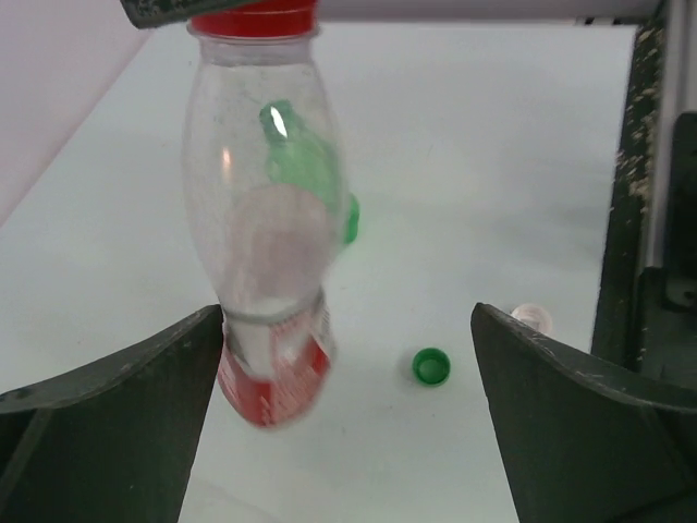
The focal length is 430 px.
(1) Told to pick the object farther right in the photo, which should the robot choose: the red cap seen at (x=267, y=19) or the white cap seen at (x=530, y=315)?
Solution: the white cap
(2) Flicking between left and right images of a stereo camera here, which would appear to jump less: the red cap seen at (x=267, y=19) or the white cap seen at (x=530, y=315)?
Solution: the white cap
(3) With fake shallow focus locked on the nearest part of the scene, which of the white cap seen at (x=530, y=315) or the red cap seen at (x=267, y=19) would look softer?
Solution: the white cap
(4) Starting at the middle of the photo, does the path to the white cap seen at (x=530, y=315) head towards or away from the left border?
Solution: away from
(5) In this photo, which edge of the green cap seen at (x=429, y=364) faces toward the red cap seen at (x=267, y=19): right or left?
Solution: left
